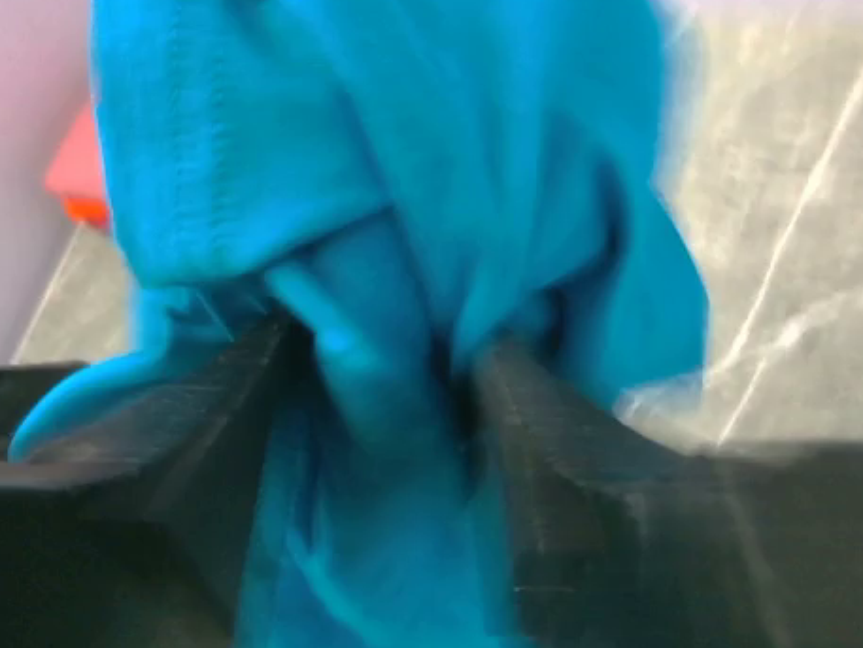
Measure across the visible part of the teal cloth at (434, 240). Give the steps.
True size ≈ 10.9 cm
Endpoints: (113, 207), (695, 268)
Apparent size = √((695 − 113)² + (268 − 207)²) = 585 px
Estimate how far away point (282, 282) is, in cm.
12.1
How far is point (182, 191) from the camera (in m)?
0.12
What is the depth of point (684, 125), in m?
0.59
